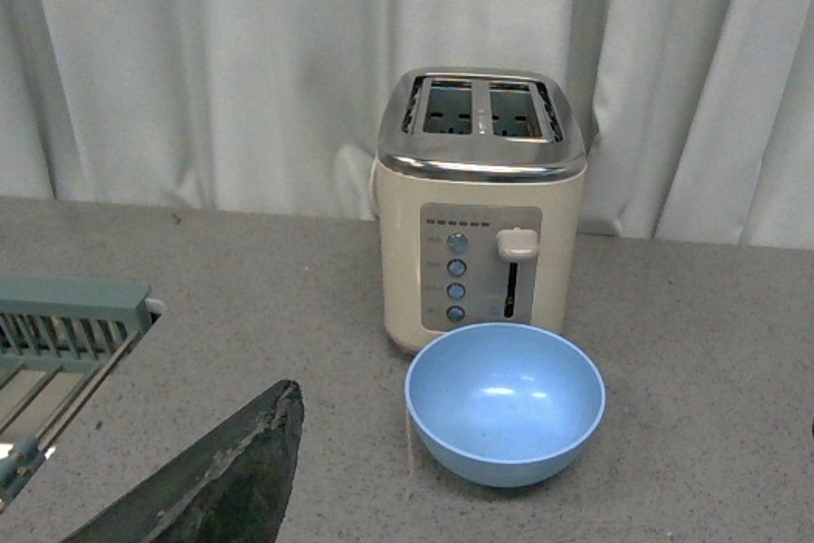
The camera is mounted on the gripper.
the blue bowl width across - 13 centimeters.
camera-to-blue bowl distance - 48 centimeters.
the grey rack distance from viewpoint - 60 centimeters.
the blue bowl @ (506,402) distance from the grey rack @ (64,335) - 45 centimeters.
